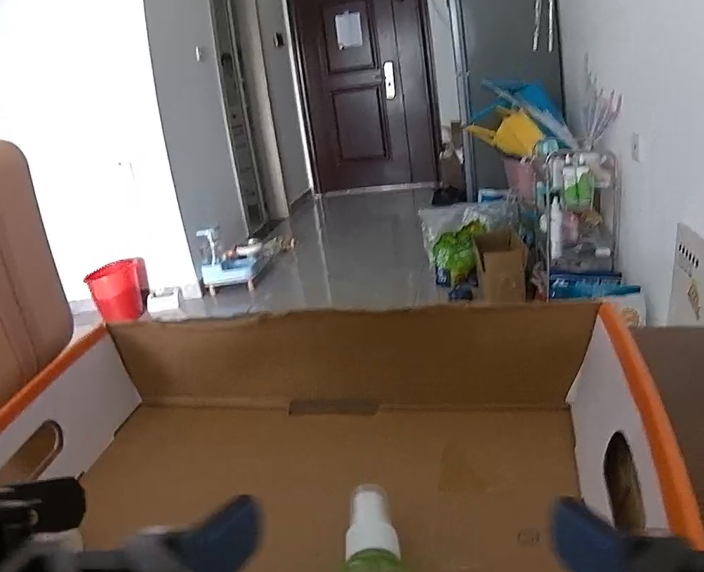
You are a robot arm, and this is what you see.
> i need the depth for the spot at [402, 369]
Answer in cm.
29.7 centimetres
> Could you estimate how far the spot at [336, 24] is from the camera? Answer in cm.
413.0 centimetres
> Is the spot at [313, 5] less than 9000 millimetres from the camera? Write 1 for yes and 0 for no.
1
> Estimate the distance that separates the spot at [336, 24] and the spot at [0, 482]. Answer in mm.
4569 millimetres
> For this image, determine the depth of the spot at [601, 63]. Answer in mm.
1702 millimetres
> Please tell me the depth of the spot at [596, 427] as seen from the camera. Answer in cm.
22.2 centimetres
